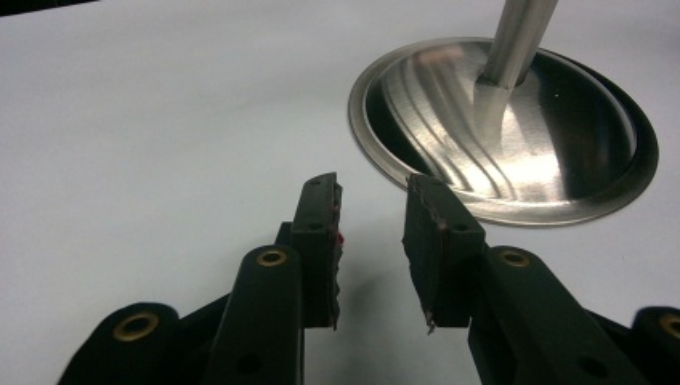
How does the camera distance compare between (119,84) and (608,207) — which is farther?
(119,84)

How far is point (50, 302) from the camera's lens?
122 mm

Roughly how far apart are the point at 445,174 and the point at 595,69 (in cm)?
13.5

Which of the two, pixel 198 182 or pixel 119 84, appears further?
pixel 119 84

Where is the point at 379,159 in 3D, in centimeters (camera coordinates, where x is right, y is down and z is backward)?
(1.8, -1.5, -15.7)

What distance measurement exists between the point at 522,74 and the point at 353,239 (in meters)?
0.109

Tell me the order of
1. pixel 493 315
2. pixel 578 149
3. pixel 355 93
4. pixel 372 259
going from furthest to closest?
1. pixel 355 93
2. pixel 578 149
3. pixel 372 259
4. pixel 493 315

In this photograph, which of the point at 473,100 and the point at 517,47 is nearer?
the point at 517,47

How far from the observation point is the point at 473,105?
170mm

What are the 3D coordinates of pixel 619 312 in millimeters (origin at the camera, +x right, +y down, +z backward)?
(92, 39, -114)

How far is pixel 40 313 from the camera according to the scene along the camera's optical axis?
12.0cm

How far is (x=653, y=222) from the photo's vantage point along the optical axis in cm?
13.6

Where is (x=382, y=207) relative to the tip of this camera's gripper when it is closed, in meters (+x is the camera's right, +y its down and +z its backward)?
(0.008, 0.004, -0.033)

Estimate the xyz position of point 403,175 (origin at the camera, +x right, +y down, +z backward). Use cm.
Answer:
(2.7, -0.7, -15.1)

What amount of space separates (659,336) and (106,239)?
16.6 centimetres

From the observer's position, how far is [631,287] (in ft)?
0.391

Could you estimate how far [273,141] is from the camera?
6.77 inches

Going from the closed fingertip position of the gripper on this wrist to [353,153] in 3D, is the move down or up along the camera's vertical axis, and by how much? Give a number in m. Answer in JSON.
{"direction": "up", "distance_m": 0.021}

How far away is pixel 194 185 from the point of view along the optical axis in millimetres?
156

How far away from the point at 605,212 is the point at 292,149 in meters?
0.135

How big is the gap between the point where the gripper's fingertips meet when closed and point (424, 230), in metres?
0.032

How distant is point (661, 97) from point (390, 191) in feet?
0.537

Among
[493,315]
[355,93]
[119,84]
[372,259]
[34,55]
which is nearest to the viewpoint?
[493,315]

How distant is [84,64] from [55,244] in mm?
146

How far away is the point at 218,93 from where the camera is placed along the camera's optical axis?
0.200 meters

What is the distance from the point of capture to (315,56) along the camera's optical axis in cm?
22.2

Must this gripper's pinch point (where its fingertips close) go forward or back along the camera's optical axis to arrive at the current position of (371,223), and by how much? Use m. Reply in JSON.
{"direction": "forward", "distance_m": 0.028}
